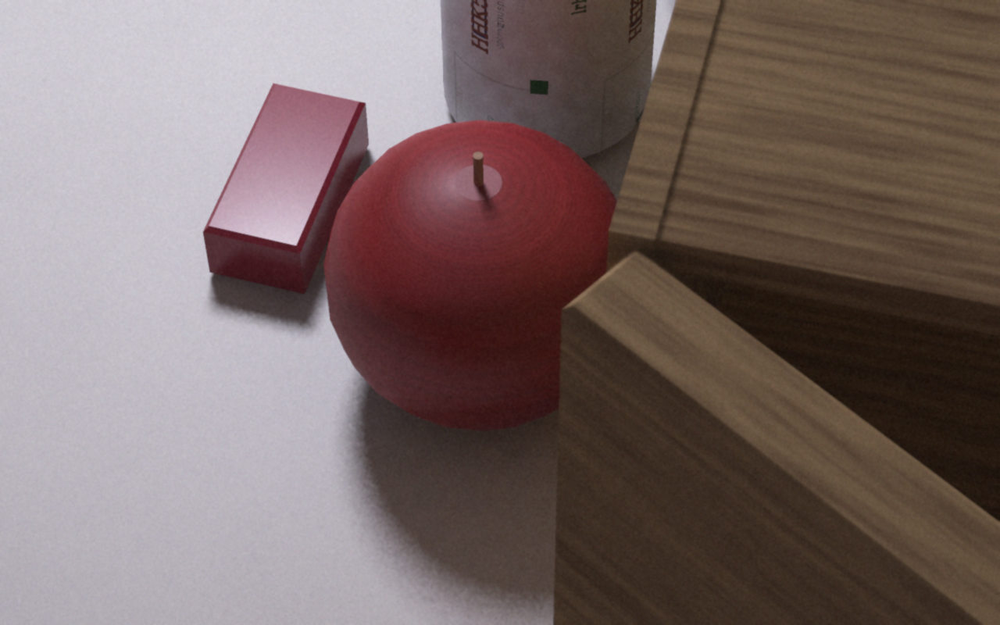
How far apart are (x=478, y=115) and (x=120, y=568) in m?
0.169

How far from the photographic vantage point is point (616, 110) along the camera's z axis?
0.660m

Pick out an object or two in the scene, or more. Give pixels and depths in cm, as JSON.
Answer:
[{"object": "block", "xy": [287, 188], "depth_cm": 64.3}]

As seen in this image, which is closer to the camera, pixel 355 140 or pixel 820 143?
pixel 820 143

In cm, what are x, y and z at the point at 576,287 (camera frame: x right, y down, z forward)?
(1.9, -0.6, 57.0)

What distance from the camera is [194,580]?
1.939 feet

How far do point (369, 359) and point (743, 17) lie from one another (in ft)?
0.893

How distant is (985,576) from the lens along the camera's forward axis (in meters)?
0.269

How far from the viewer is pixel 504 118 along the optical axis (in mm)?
657

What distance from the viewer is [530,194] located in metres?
0.572

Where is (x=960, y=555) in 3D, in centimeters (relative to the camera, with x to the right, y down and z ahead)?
(5.4, 2.9, 27.1)

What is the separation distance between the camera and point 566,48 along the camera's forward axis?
630mm

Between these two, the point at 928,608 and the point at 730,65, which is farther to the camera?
the point at 730,65

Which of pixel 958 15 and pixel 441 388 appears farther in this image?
pixel 441 388

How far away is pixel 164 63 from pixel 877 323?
30.8 centimetres

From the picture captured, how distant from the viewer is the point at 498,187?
0.572 m

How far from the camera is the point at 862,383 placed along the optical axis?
453 millimetres

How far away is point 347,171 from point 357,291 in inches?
3.61
